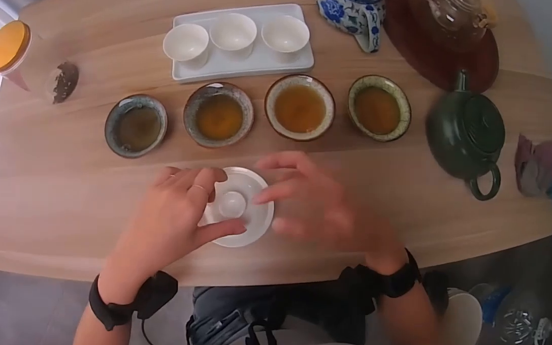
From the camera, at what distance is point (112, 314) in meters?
0.255

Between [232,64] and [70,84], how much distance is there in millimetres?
272

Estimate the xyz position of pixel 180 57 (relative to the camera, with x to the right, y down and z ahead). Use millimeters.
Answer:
(-122, -156, 385)

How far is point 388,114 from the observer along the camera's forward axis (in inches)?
15.78

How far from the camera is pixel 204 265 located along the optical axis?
0.380 meters

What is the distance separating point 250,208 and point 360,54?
285 millimetres

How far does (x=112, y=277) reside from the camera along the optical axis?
25.9 cm

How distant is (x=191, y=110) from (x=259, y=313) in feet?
1.008

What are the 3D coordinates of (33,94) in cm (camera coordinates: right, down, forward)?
(-42.3, -14.8, 42.3)

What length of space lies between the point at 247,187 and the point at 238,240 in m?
0.063

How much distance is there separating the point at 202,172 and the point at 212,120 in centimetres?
13.8

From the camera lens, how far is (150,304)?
31.4cm

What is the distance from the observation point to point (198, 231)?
0.283 m

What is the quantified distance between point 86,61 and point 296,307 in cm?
54.6

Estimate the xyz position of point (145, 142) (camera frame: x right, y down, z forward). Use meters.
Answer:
(-0.173, -0.041, 0.390)

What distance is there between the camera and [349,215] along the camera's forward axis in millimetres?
279

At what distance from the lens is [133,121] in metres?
0.391

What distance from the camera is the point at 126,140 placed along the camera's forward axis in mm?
385
